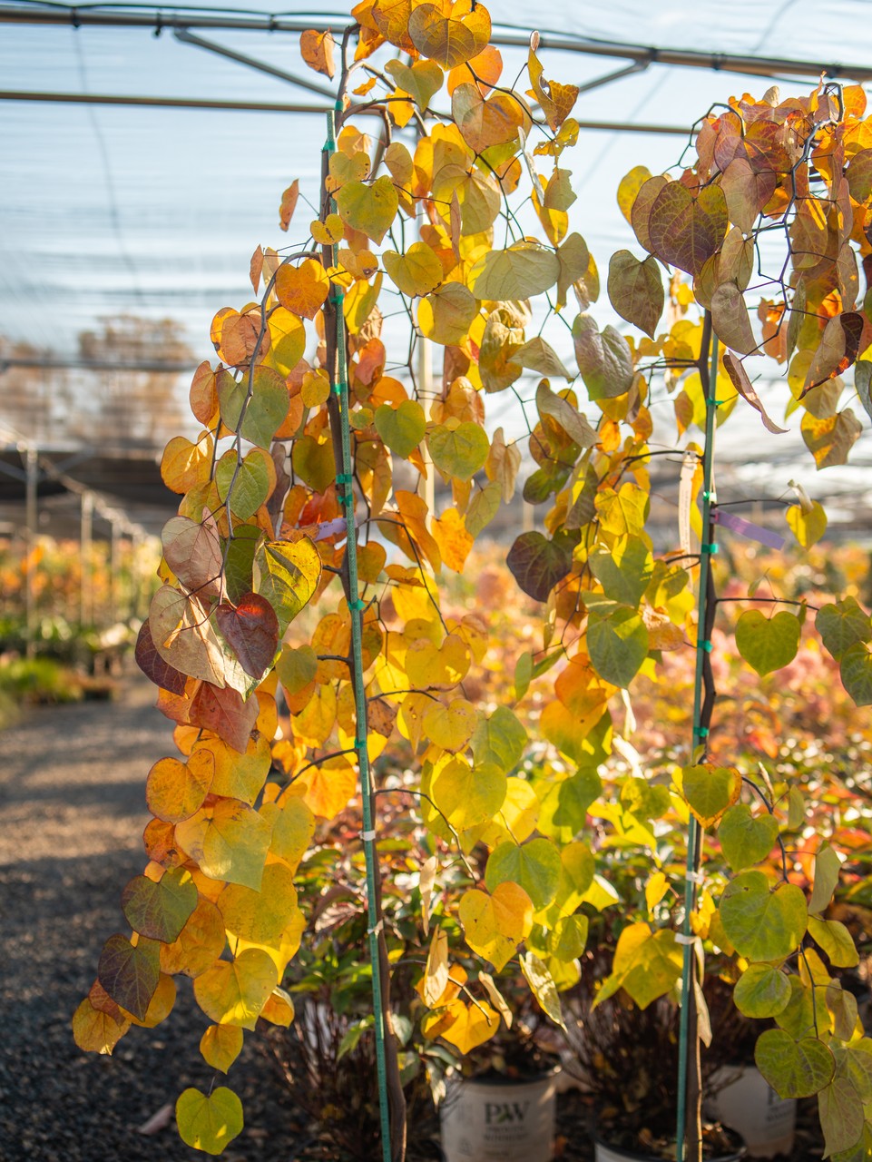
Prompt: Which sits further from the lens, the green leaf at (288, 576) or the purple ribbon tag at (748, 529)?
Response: Depth comparison of the purple ribbon tag at (748, 529) and the green leaf at (288, 576): the farther is the purple ribbon tag.

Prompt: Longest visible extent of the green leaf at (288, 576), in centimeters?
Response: Judging from the image, the green leaf at (288, 576) is about 8.8cm long.

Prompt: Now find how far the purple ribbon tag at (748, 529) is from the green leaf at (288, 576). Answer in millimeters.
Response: The vector from the green leaf at (288, 576) to the purple ribbon tag at (748, 529) has a length of 549mm.

